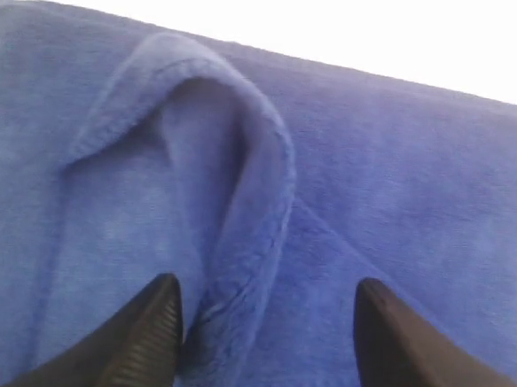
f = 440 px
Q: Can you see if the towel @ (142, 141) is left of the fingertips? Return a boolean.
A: true
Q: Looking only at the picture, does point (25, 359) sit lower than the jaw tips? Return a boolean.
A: true
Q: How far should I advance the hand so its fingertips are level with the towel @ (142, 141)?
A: 0.069 m
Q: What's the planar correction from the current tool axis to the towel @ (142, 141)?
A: 0.049 m to the left / 0.031 m up
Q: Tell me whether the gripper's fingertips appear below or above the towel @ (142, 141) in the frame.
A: below
